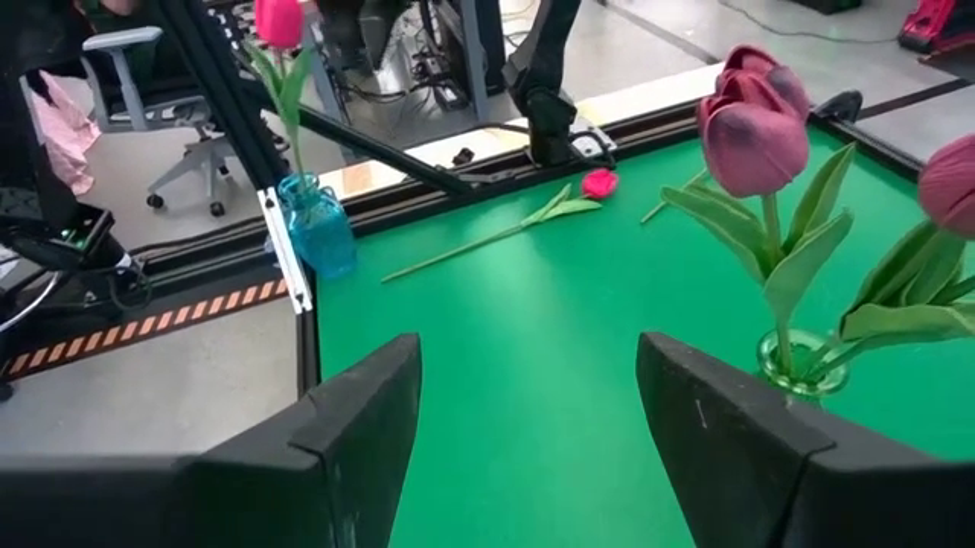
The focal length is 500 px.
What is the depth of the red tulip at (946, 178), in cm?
14.5
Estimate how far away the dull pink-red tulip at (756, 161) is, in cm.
17.9
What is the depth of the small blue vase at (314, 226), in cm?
56.7
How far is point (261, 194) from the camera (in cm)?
59.8
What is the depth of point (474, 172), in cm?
72.7
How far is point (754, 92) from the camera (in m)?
0.169
